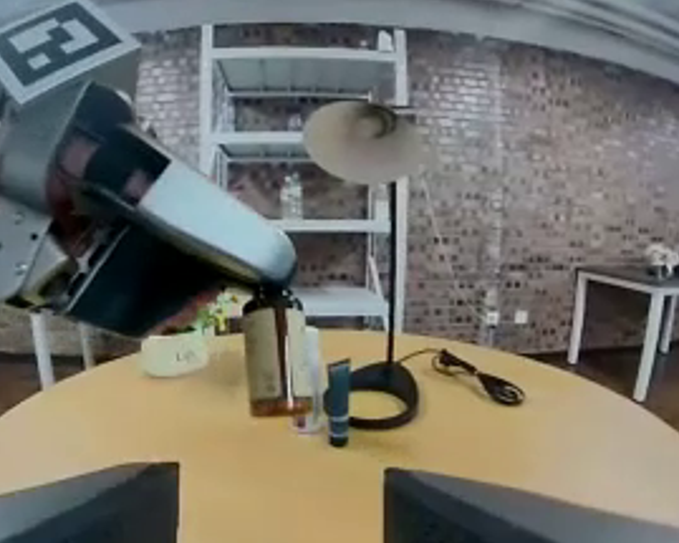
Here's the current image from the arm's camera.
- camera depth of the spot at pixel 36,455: 13.9 inches.
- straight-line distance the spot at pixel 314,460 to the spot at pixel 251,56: 72.6 inches.
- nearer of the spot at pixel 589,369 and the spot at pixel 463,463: The spot at pixel 463,463.
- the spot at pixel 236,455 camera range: 16.5 inches.
